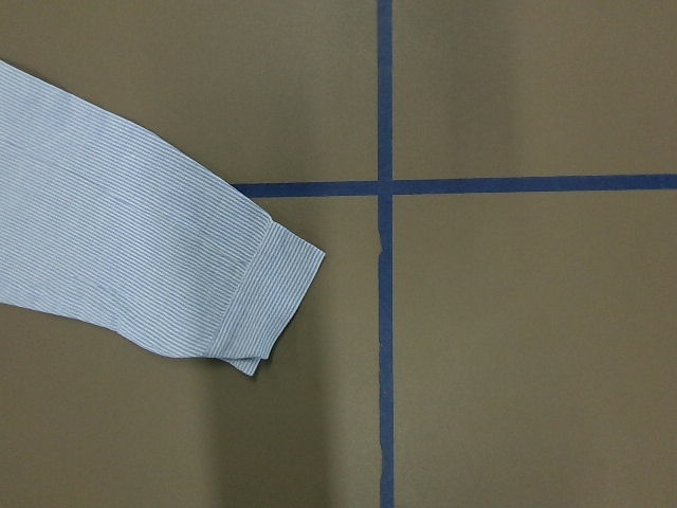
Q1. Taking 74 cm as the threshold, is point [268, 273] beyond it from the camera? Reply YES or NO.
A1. NO

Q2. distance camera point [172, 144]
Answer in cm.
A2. about 34.4 cm

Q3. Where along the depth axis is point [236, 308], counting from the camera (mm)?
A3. about 341 mm

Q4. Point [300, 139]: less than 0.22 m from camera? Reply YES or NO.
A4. NO

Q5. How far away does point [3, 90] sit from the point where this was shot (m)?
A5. about 0.350 m

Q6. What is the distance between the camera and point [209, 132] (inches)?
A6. about 13.4 in

